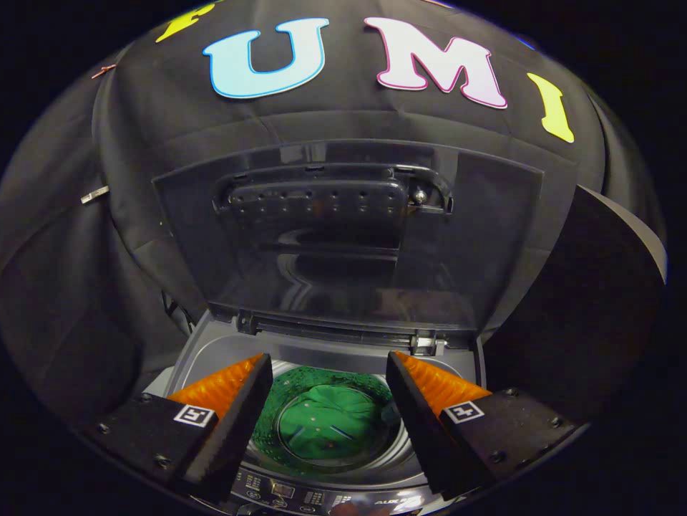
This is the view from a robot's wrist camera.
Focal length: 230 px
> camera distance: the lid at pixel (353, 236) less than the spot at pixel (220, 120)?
Yes.
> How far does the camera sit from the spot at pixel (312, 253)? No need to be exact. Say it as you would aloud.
Two hundred twenty-seven millimetres.
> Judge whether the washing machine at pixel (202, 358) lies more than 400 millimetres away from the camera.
No.
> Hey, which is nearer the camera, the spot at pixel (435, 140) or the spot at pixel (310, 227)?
The spot at pixel (310, 227).
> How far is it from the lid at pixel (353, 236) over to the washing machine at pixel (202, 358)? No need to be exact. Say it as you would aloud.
Two hundred sixty-two millimetres.
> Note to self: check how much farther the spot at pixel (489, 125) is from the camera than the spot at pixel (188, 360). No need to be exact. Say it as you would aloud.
Two hundred thirty-four millimetres.
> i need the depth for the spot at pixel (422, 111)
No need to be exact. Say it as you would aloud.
Four hundred seventy millimetres.
